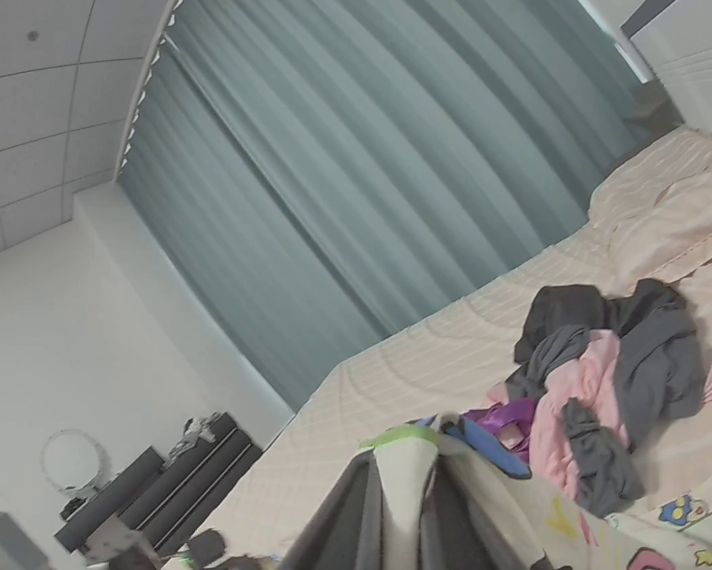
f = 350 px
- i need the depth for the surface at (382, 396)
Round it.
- about 1.1 m
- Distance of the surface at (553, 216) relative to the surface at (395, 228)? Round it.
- about 0.8 m
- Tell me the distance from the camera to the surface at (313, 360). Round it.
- about 2.6 m
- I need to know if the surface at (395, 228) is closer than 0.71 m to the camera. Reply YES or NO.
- NO
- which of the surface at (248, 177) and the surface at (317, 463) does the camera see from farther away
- the surface at (248, 177)
